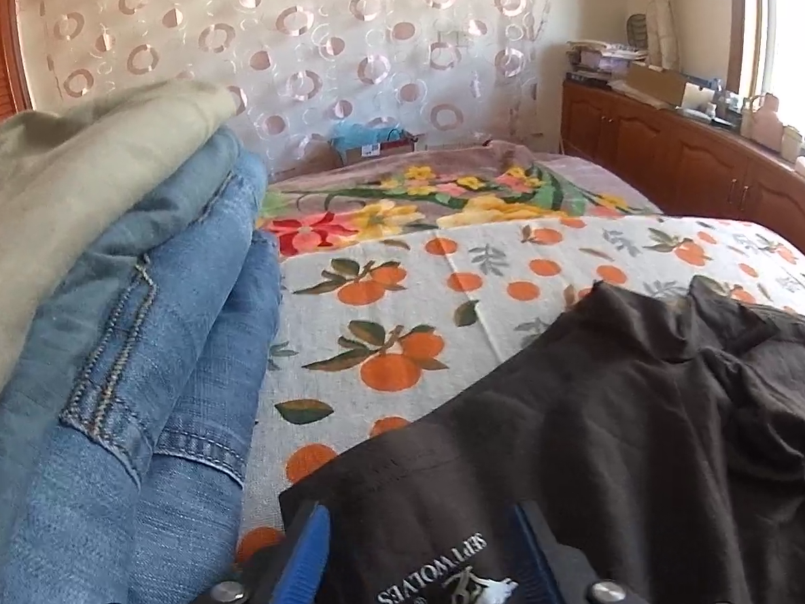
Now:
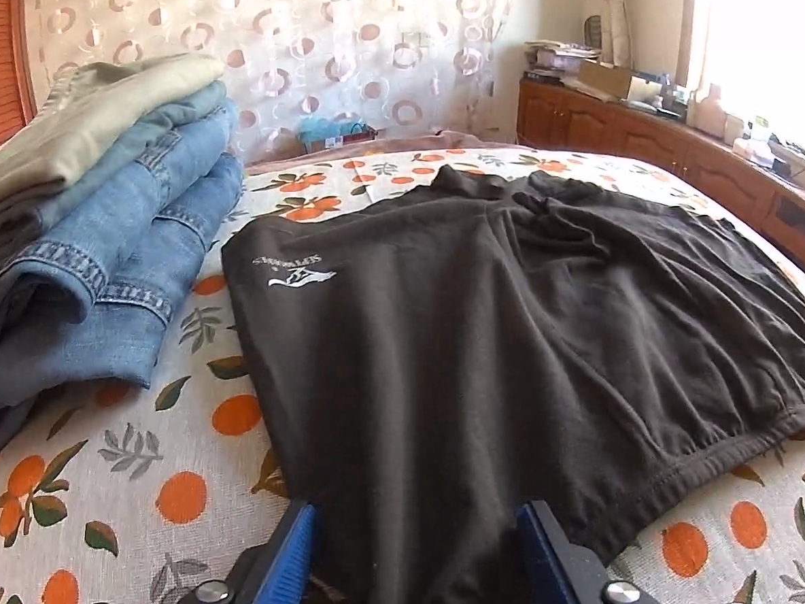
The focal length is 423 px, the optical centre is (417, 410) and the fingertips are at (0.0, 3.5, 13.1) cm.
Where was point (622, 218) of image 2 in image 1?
[795, 368]
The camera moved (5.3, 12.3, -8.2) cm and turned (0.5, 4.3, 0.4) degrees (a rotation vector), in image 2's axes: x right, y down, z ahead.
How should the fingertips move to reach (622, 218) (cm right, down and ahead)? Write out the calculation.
In image 1: (795, 368)
Lens distortion: too large to triangulate
Estimated depth ≈ 25.9 cm
Right of the camera ≈ 14.9 cm
Down from the camera ≈ -14.0 cm
From the fingertips = (right, down, depth) - fingertips = (14.9, -14.0, 25.9) - (0.0, 3.5, 13.1) = (14.9, -17.5, 12.8) cm
Would closing now pinch that exact spot? no
